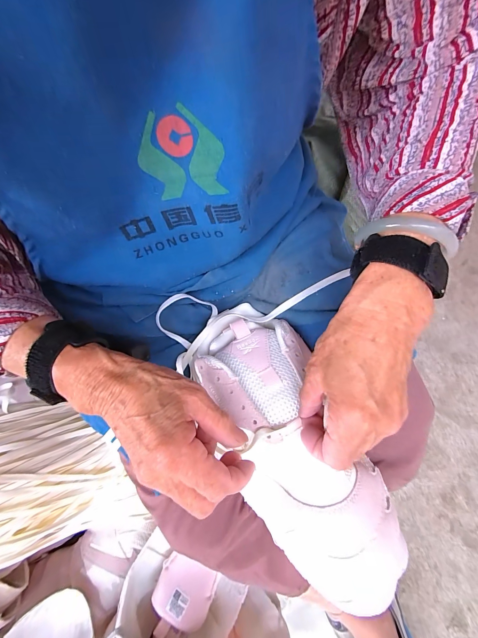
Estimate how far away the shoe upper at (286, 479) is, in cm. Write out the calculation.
Edge pixels: (213, 324), (382, 613)
True size ~ 31.1 cm
Apparent size = sqrt((382 - 213)**2 + (613 - 324)**2) = 335 px
Focal length ~ 270 px
Depth = focal length * true size / apparent size = 270 * 31.1 / 335 = 25.1 cm
